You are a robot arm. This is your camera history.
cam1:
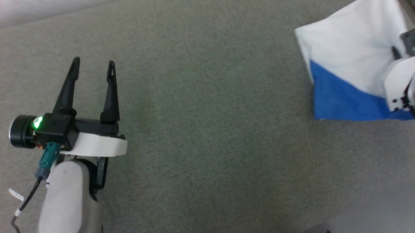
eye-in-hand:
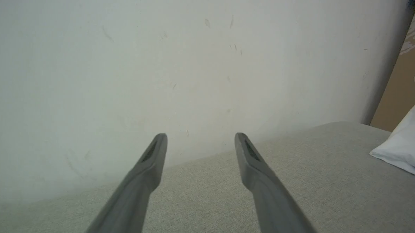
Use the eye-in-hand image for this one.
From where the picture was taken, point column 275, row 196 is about 0.062 meters away.
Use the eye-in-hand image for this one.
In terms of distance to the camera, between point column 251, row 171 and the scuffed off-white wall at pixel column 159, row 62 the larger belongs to the scuffed off-white wall at pixel column 159, row 62.
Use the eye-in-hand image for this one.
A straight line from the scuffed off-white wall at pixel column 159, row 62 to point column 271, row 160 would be 0.298 meters long.
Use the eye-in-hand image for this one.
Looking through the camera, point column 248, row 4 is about 0.406 meters away.
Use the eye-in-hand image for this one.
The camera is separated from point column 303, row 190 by 0.233 meters.
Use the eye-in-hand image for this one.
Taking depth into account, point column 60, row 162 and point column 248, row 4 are 0.542 meters apart.
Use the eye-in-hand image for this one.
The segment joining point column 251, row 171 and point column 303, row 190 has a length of 0.210 meters.
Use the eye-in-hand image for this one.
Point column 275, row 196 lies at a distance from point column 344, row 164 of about 0.326 meters.
